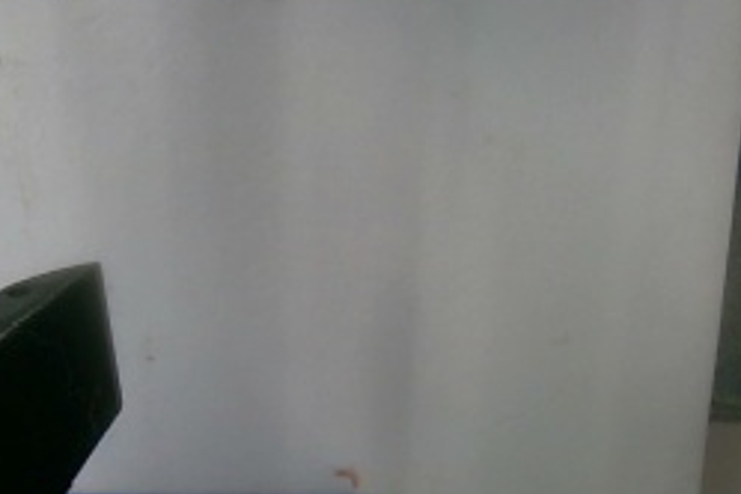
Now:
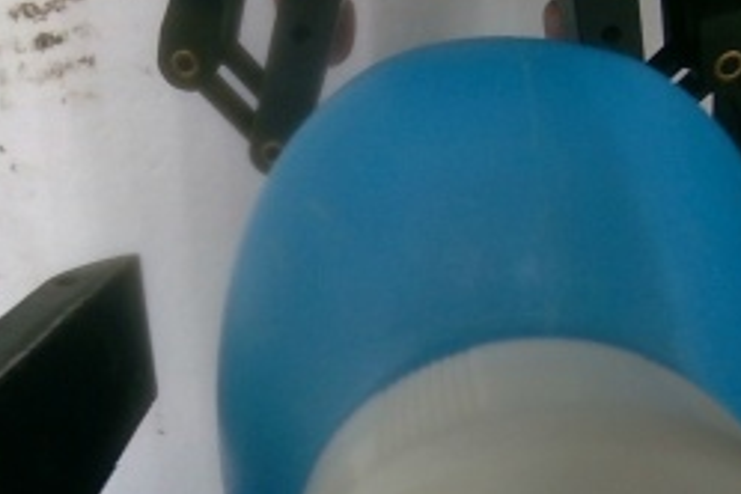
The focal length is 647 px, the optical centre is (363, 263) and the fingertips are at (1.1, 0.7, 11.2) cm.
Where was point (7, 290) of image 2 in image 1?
out of view
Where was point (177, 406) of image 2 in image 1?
[170, 331]
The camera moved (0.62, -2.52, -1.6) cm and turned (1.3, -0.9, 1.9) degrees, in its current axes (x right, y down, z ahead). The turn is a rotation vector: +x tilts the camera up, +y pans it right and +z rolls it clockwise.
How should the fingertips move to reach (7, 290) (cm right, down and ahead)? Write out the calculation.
Match in image 1: out of view, so can't triangulate
Estimated depth ≈ 25.7 cm
Right of the camera ≈ -14.3 cm
Down from the camera ≈ 1.0 cm
Offset = (right, down, depth) − fingertips = (-14.3, 1.0, 25.7) − (1.1, 0.7, 11.2) = (-15.4, 0.3, 14.5) cm
Between the fingers? no
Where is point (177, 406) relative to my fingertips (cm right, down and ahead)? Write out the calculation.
Match in image 1: (170, 331)
Lens distortion: small
With the camera's turn undone = (170, 331) rotated by (-1.3, 0.9, -1.9) degrees = (183, 352)
Parallax in y = 352 − 406 = -54 px
Pixels from centre = 352 − 263 = 89 px
Depth = (focal length × move down − pixels from centre × move ahead) ÷ parallax = (647 × (-2.52) − 89 × (-1.6)) ÷ (-54) = (-1630.44 − (-142.4)) ÷ (-54) = -1488.04 ÷ (-54) = 27.6 cm
Right of the camera = (x − centre x) × depth ÷ focal length = (177 − 363) × 27.6 ÷ 647 = -7.9 cm
Down from the camera = (y − centre y) × depth ÷ focal length = (406 − 263) × 27.6 ÷ 647 = 6.1 cm
Offset = (right, down, depth) − fingertips = (-7.9, 6.1, 27.6) − (1.1, 0.7, 11.2) = (-9.0, 5.4, 16.4) cm
Between the fingers? no
